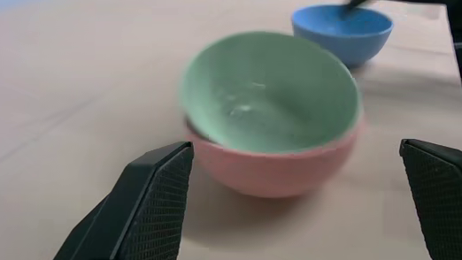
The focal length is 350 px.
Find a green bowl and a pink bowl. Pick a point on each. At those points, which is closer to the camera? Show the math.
Green bowl: pixel (262, 91), depth ≈ 29.9 cm
Pink bowl: pixel (254, 173), depth ≈ 20.9 cm
Comparison: 20.9 < 29.9
Answer: pink bowl
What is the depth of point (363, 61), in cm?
43.7
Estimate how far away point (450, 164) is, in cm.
7.8
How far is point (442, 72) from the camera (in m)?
0.428
